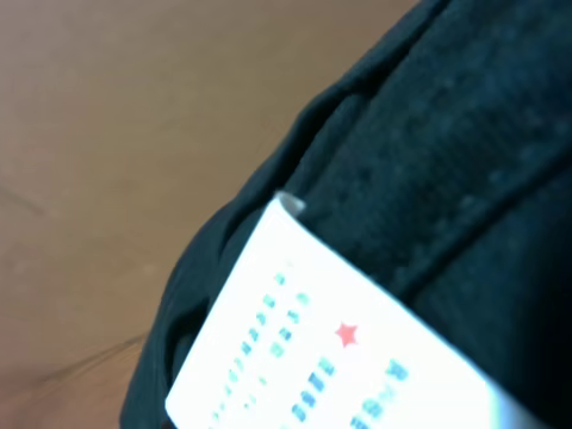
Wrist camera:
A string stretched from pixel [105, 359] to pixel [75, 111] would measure 18.6 inches.
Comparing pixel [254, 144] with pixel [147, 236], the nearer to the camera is pixel [254, 144].
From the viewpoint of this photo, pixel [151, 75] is 11.4 inches away.
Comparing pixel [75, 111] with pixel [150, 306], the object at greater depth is pixel [150, 306].
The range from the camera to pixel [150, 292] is 20.1 inches.
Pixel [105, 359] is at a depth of 24.3 inches.
